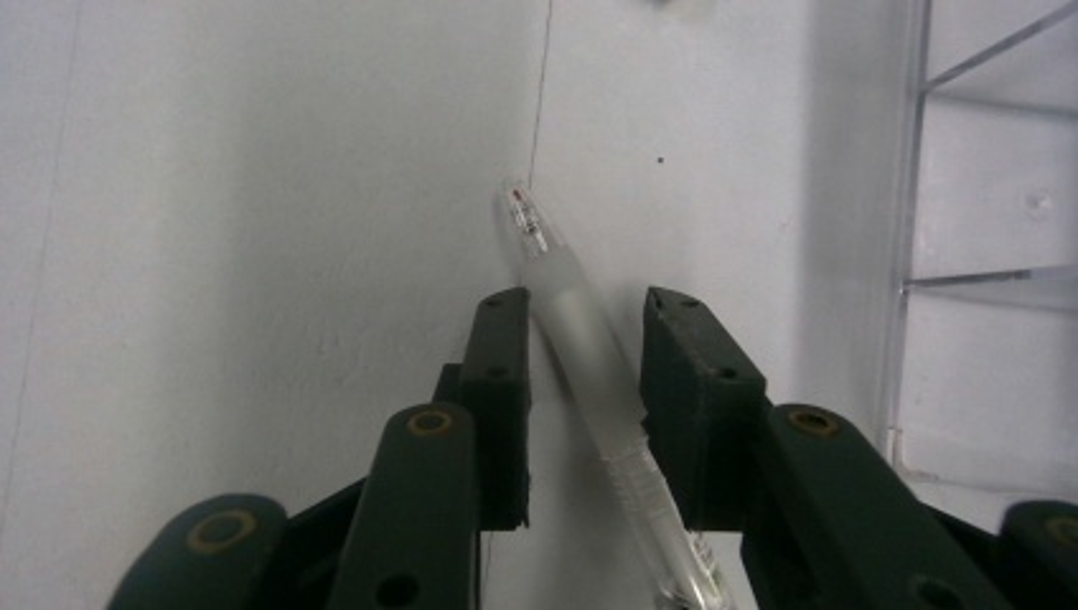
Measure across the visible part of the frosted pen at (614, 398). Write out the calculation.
Physical span ≈ 1.1 cm
Endpoints: (582, 413), (634, 390)
Apparent span = √((634 - 582)² + (413 - 390)²) = 57 px
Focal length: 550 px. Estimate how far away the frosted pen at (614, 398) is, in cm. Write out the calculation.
Distance = focal length × physical span / apparent span = 550 × 1.1 / 57 = 10.6 cm
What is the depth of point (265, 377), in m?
0.11
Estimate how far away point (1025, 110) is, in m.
0.12
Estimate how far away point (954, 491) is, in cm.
11.5
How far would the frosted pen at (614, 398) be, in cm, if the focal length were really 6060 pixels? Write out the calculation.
Distance = focal length × physical span / apparent span = 6060 × 1.1 / 57 = 116.9 cm
